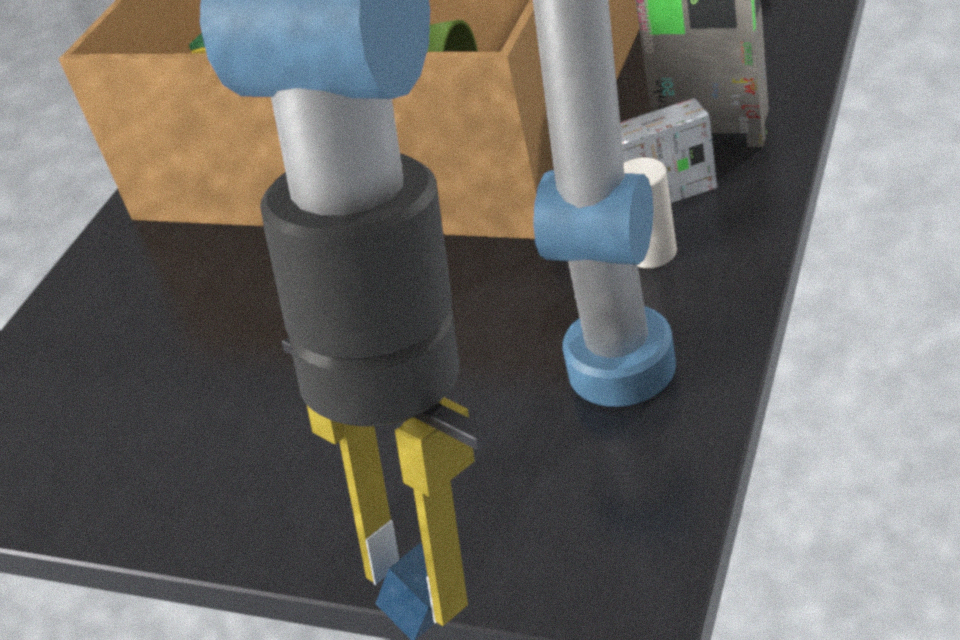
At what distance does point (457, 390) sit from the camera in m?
0.98

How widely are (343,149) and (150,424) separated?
58.0 cm

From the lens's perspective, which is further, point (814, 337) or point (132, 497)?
point (814, 337)

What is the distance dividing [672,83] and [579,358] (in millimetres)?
301

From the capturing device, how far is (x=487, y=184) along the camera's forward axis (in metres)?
1.08

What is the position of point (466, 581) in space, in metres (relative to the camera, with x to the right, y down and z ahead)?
(-0.008, 0.164, 0.850)

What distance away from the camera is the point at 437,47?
1.19 meters

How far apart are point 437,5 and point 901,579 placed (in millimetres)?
960

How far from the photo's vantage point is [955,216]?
2.29m

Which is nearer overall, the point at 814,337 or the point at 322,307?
the point at 322,307

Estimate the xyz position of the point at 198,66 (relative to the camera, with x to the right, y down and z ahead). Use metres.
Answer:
(-0.226, -0.204, 1.088)

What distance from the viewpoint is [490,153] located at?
105.4 cm

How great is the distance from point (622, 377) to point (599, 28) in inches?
9.62

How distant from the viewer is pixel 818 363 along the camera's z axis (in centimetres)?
209.3

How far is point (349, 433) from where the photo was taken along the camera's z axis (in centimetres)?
61.1

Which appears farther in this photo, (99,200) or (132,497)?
(99,200)

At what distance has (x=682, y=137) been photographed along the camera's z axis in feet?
3.48
